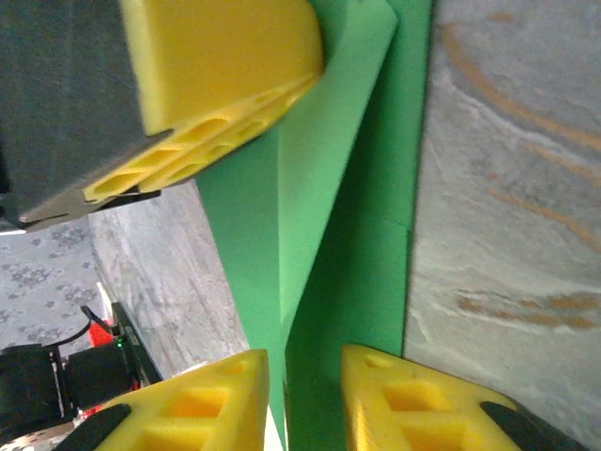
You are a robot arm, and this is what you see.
The point at (443, 297) lies at roughly 7.4 cm from the camera.
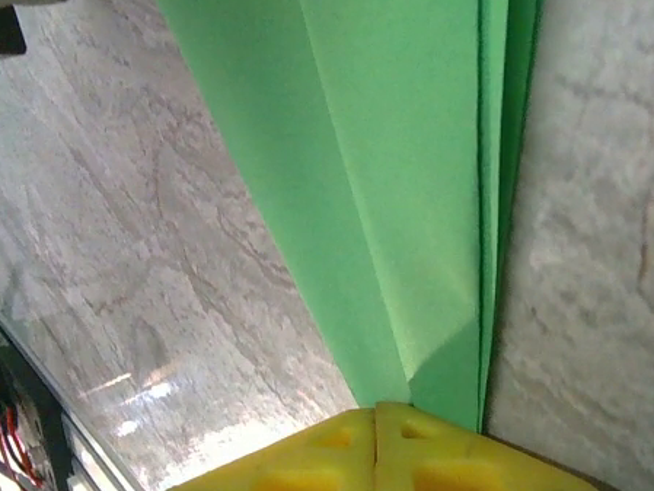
The point at (494, 159) lies at roughly 6.1 cm from the camera.
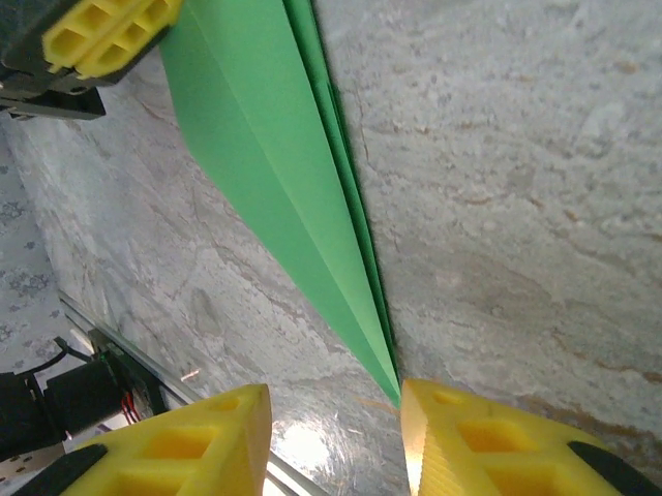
The point at (508, 123) lies at roughly 8.1 cm from the camera.
